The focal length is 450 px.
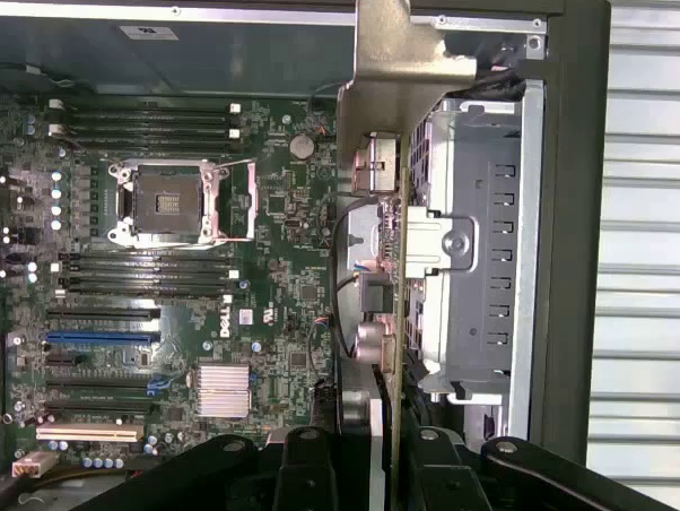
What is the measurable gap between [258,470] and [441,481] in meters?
0.041

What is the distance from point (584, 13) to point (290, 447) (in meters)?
0.256

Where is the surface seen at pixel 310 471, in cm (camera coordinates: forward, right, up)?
(8.7, -0.6, -4.3)

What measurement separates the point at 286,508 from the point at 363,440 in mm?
40

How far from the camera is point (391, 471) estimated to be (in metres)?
0.113

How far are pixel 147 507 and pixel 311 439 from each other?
38 mm

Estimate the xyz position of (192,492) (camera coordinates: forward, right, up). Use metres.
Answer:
(0.084, -0.028, -0.046)

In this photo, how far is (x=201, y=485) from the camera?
0.086 meters

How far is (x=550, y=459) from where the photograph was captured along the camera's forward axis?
0.095 meters

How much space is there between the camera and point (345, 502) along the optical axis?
4.43 inches

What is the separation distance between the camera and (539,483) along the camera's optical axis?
0.089 m

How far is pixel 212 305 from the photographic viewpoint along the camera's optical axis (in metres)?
0.393

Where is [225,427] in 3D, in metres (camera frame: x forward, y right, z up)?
(0.393, -0.102, -0.154)

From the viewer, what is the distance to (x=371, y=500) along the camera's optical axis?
0.112 m

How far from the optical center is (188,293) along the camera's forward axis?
0.393 metres

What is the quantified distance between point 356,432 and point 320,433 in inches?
0.41

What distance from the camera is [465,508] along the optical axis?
7.6 centimetres

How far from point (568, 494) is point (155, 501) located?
7.8 cm
